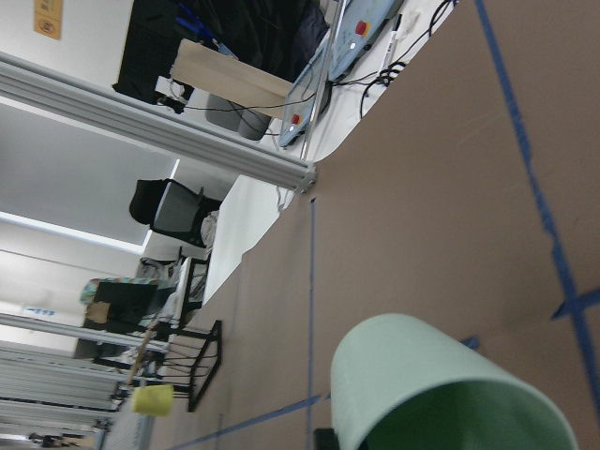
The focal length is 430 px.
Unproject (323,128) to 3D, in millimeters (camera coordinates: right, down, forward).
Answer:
(58, -242, 1106)

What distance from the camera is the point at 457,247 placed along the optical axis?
1.392 ft

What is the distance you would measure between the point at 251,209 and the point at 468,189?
108.1cm

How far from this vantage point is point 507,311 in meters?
0.352

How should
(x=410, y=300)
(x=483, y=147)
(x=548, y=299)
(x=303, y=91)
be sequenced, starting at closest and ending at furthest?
1. (x=548, y=299)
2. (x=483, y=147)
3. (x=410, y=300)
4. (x=303, y=91)

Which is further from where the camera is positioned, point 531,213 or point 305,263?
point 305,263

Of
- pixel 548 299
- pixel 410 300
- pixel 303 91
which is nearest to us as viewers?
pixel 548 299

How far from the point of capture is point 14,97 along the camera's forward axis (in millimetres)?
647

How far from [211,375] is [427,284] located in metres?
0.768

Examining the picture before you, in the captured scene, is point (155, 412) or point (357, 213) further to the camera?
point (155, 412)

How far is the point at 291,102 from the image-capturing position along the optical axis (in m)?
1.405

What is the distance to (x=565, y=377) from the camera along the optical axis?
29.5 centimetres

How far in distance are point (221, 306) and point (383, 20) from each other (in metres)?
0.797

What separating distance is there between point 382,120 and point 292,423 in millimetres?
461

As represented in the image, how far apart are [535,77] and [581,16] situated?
0.056 meters

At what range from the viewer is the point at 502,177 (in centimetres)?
39.4

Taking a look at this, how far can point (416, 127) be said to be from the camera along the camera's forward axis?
544 millimetres

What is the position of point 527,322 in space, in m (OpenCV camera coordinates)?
(0.174, 0.076, 0.332)

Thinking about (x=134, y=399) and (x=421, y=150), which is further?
(x=134, y=399)

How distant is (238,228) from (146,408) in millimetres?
689

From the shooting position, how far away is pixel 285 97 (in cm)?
149.3

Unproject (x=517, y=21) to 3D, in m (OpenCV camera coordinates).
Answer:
(0.216, -0.202, 0.430)

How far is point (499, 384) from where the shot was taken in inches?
6.66
